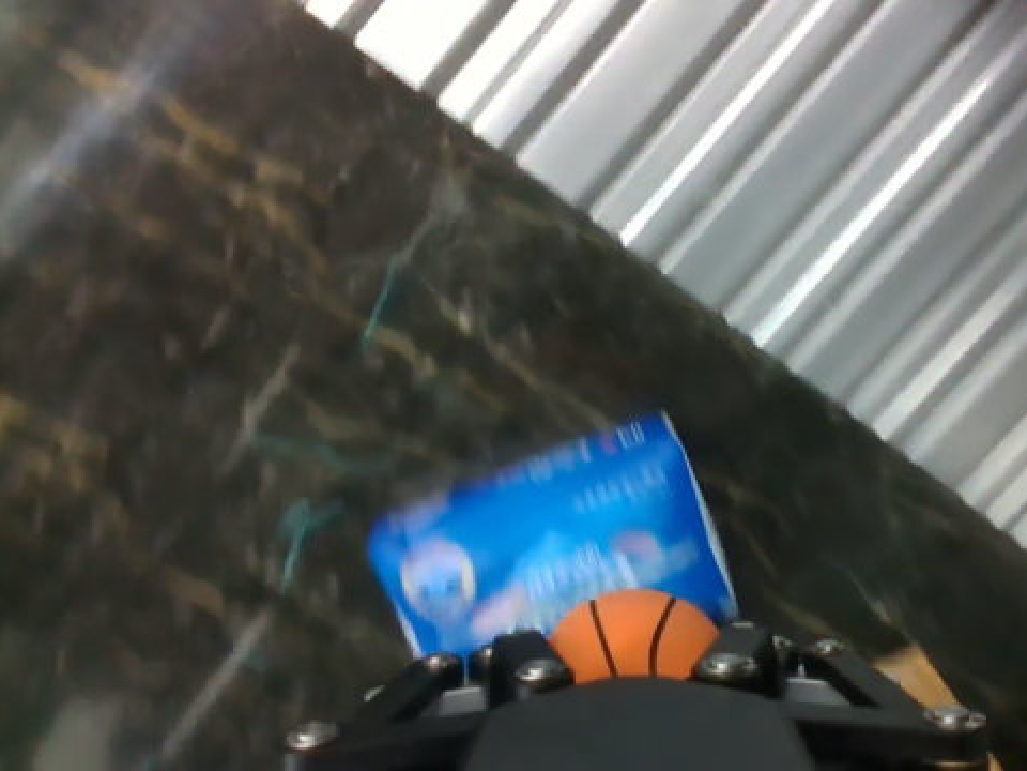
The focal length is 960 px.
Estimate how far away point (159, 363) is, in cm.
40.7
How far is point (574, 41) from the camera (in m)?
0.407
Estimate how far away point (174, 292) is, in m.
0.401
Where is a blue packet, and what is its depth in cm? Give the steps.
Pixel: (585, 525)
Opposite edges: (396, 612), (708, 512)
Span in pixels = sqrt((708 - 396)^2 + (612 - 512)^2) = 328 px
Actual span ≈ 13.7 cm
Depth = focal length * actual span / span in pixels = 960 * 13.7 / 328 = 40.1 cm
